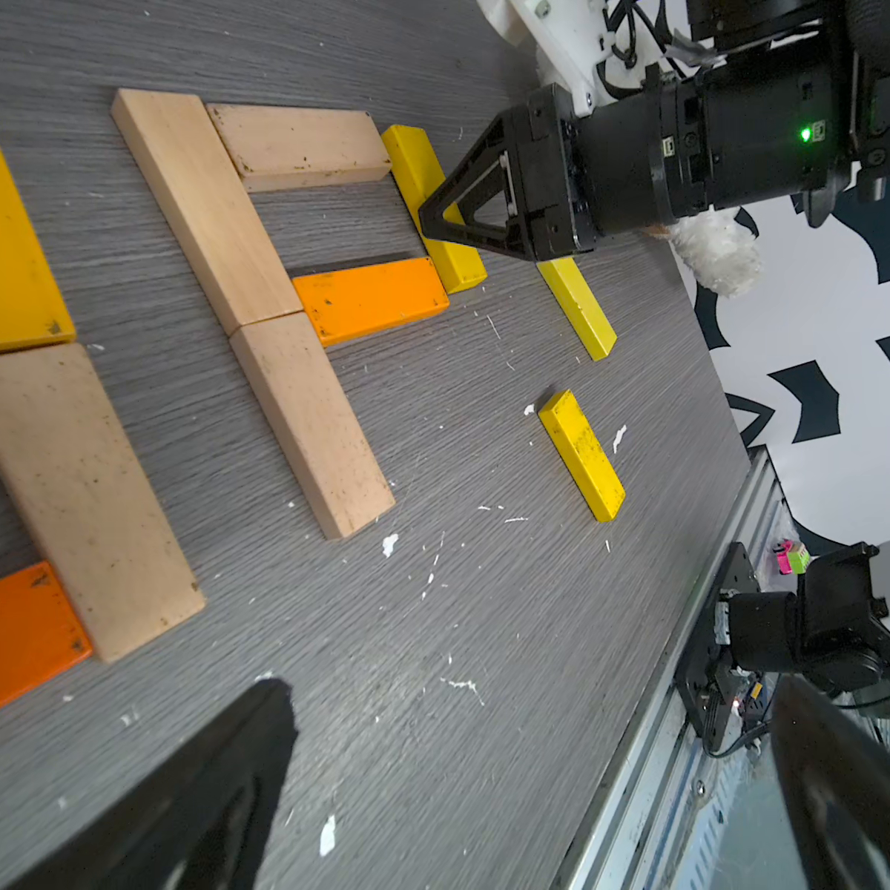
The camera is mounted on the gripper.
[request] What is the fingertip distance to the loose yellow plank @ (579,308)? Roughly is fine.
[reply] The distance from the fingertips to the loose yellow plank @ (579,308) is 33 cm.
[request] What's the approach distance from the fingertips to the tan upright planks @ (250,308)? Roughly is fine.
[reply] Moving straight along its axis, the tool tip reaches the level of the tan upright planks @ (250,308) after 14 cm.
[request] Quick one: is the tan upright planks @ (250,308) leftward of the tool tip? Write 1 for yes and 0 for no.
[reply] 1
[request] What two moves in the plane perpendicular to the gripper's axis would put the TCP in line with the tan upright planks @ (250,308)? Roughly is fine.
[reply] The sideways and vertical offset from the gripper's axis to the tan upright planks @ (250,308) is 11 cm left and 4 cm up.
